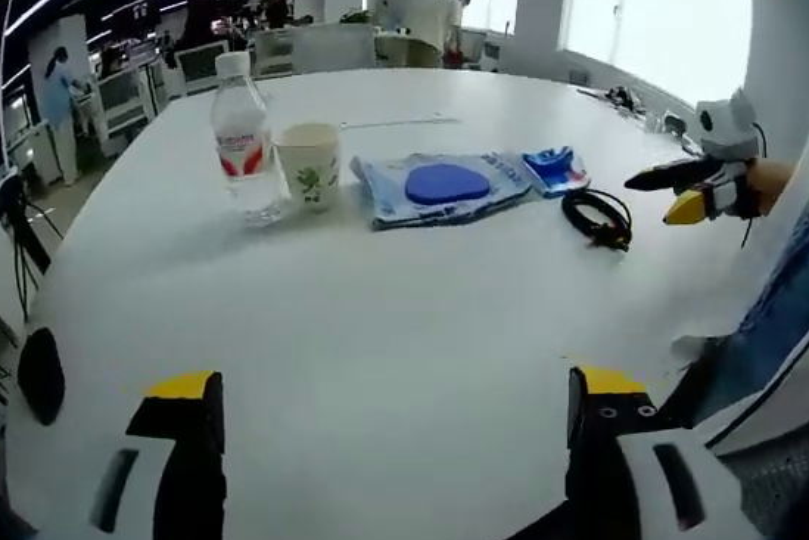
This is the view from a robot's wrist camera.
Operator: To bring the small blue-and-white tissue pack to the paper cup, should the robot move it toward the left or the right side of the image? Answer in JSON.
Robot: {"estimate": "left"}
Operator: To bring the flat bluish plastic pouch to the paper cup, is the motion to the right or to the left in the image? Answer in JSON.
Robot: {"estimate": "left"}
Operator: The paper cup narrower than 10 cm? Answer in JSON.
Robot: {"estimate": true}
